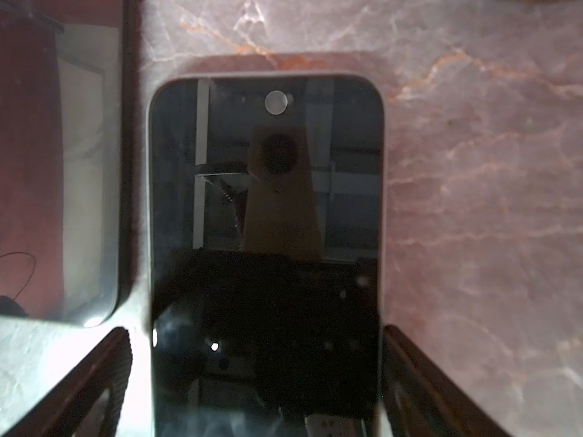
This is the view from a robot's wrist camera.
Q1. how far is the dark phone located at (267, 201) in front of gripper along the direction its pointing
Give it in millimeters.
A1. approx. 16 mm

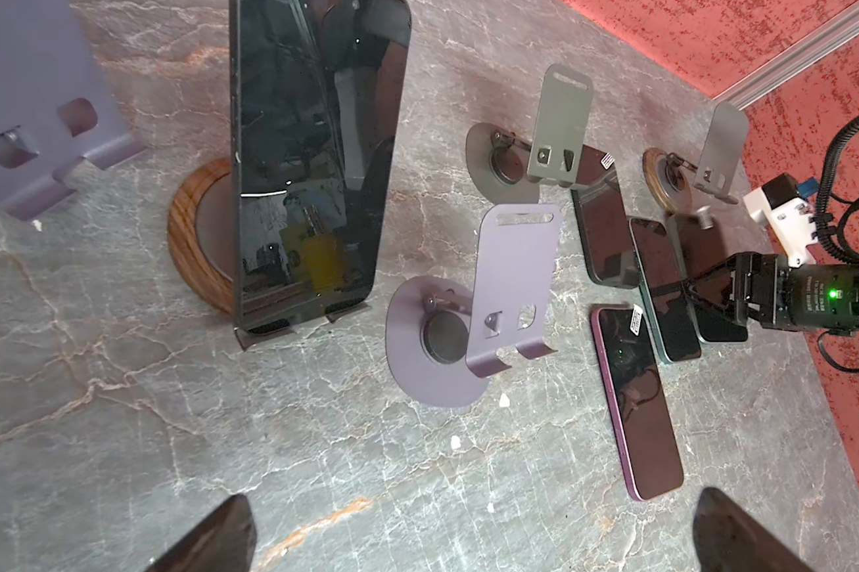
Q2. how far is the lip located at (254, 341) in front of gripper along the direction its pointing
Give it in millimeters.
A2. approx. 110 mm

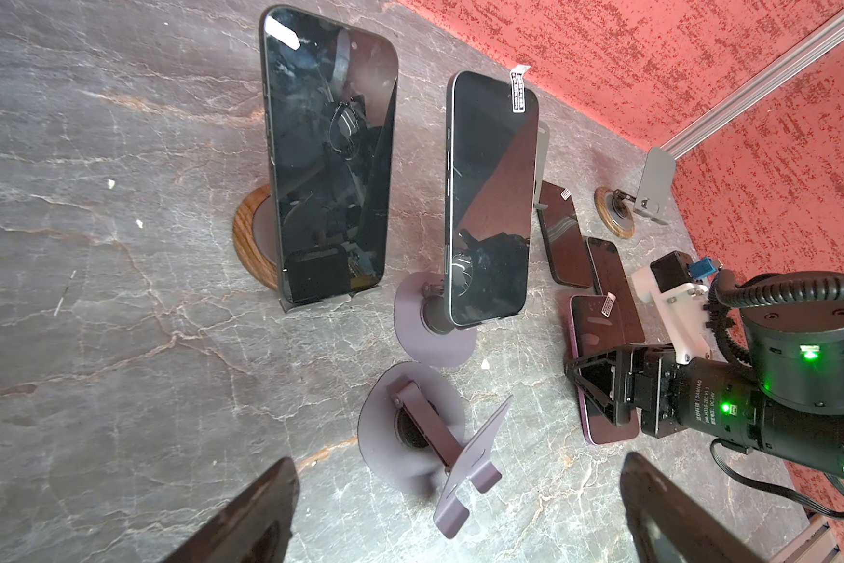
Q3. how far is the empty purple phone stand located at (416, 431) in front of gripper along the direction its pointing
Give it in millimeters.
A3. approx. 112 mm

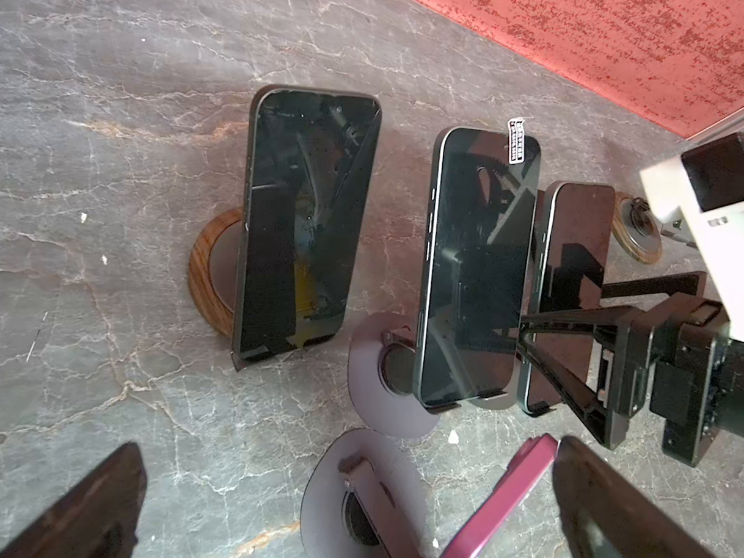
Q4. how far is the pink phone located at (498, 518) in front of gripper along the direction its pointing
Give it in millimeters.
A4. approx. 22 mm

